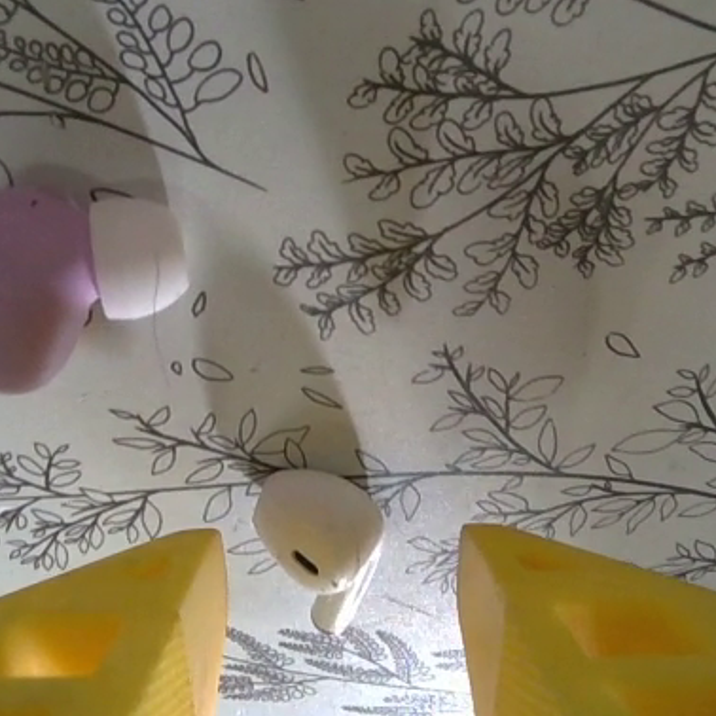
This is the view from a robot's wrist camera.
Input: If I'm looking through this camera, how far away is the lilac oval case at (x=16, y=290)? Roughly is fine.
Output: around 7 centimeters
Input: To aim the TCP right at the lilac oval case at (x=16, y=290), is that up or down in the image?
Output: up
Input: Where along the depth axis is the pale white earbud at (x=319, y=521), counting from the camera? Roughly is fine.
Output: around 10 centimeters
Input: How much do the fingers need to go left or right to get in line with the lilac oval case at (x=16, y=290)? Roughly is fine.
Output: left by 3 centimeters
